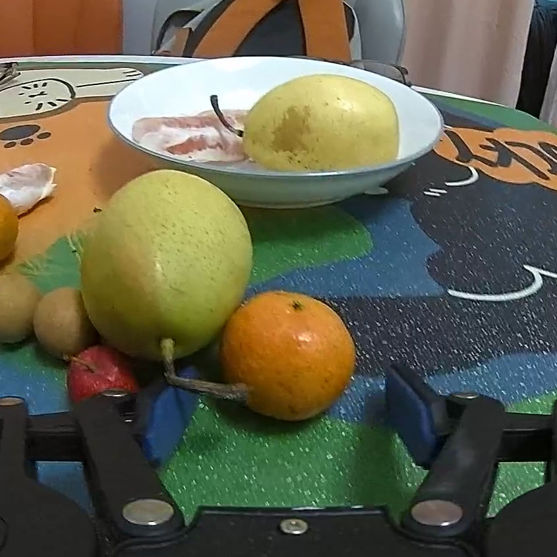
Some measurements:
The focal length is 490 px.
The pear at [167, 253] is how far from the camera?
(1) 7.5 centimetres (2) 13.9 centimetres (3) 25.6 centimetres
(2) 13.9 centimetres
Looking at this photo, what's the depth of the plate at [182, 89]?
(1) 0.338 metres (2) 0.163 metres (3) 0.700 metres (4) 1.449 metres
(1) 0.338 metres
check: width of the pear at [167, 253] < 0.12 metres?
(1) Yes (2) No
(1) Yes
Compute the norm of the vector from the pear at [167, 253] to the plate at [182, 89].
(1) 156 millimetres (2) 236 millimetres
(2) 236 millimetres
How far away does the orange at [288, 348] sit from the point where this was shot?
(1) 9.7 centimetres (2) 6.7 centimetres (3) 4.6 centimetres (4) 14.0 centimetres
(4) 14.0 centimetres
